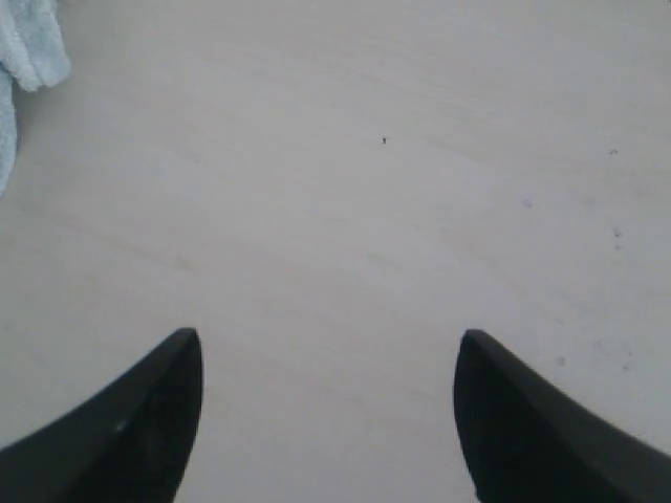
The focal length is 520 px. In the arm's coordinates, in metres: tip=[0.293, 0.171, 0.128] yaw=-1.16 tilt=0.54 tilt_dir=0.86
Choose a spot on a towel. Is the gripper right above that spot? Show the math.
Towel: pixel (27, 47)
Spot straight below the gripper: (397, 331)
Gap right in the image: about -0.192 m
Gap up in the image: about 0.146 m
Image right, in the arm's axes = (cos(yaw), sin(yaw)) = (cos(-1.16), sin(-1.16)) = (0.399, -0.917)
Image up, in the arm's axes = (-sin(yaw), cos(yaw)) = (0.917, 0.399)
Move = gap right * image right + gap up * image up = -0.192 * (0.399, -0.917) + 0.146 * (0.917, 0.399) = (0.057, 0.234) m
Goal = tip + move = (0.293, 0.171) + (0.057, 0.234) = (0.350, 0.405) m
Length of the move = sqrt(0.057^2 + 0.234^2) = 0.241 m
Lined up (within 0.02 m)? 0.241 >= 0.02, so no
